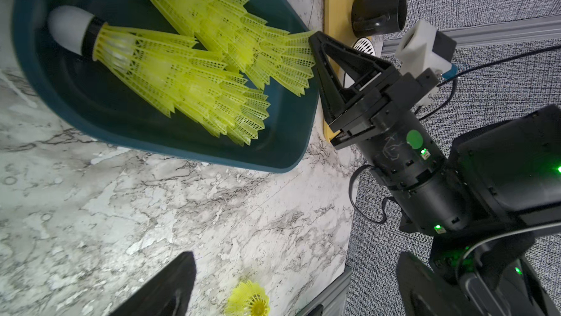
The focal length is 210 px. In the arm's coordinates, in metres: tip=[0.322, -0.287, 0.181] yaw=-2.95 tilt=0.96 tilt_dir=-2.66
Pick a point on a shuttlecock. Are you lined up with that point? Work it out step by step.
Shuttlecock: at (247, 307)
Going straight down, the gripper lands at: (146, 177)
Offset right in the image ≈ 0.094 m
Offset up in the image ≈ -0.220 m
Image right, in the arm's axes = (cos(yaw), sin(yaw)) = (cos(-2.95), sin(-2.95)) = (-0.982, -0.190)
Image up, in the arm's axes = (-sin(yaw), cos(yaw)) = (0.190, -0.982)
Move = offset right × image right + offset up × image up = 0.094 × (-0.982, -0.190) + (-0.220) × (0.190, -0.982) = (-0.134, 0.198) m
New position = tip + move = (0.322, -0.287) + (-0.134, 0.198) = (0.188, -0.089) m
Distance to move = √((-0.134)² + 0.198²) = 0.239 m
Lined up (within 0.02 m)? 0.239 ≥ 0.02, so no
